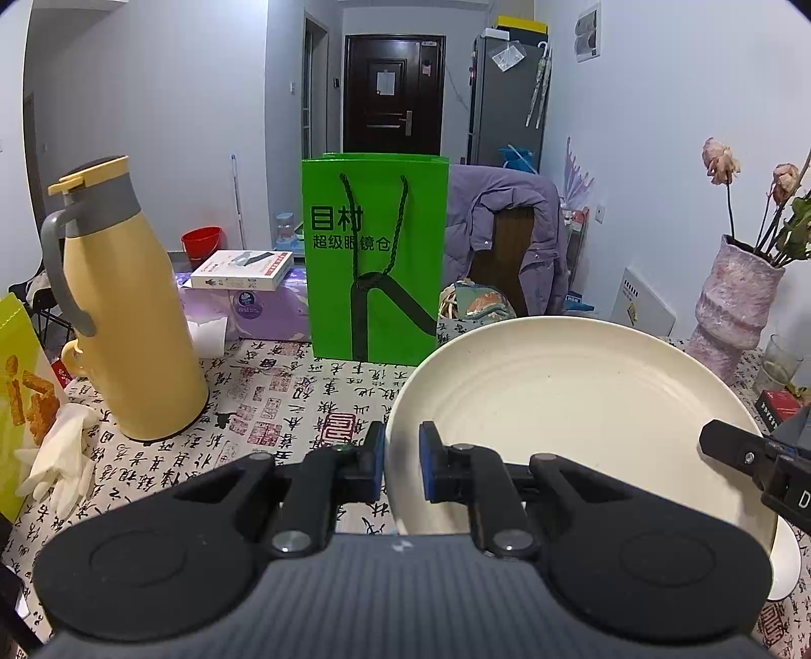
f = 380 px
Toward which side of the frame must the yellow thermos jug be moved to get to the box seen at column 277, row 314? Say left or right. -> right
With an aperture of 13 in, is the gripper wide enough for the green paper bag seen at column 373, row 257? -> yep
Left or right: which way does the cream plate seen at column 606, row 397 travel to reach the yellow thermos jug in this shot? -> left
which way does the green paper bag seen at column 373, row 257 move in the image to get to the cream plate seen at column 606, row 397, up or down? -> down
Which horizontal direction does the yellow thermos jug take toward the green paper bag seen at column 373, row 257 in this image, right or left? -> right
